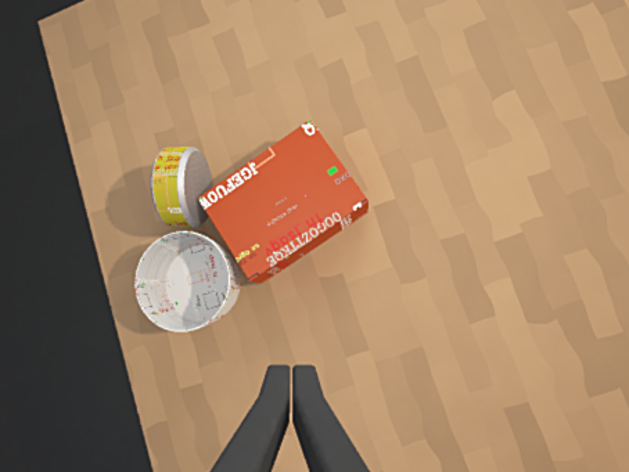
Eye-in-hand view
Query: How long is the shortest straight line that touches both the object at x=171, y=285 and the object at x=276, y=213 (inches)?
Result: Approximately 0.3 inches
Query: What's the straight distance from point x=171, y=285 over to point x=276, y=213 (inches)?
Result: Approximately 6.3 inches
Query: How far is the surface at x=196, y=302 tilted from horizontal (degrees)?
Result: Approximately 0°
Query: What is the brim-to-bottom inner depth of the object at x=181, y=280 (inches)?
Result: Approximately 2.1 inches
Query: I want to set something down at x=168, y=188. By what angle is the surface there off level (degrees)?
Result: Approximately 17°
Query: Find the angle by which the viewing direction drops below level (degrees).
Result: Approximately 79°
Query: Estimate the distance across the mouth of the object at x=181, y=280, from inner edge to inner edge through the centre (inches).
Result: Approximately 3.9 inches
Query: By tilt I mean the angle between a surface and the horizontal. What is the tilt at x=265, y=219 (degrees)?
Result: Approximately 0°
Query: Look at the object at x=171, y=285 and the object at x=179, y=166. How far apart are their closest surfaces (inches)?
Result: Approximately 0.3 inches
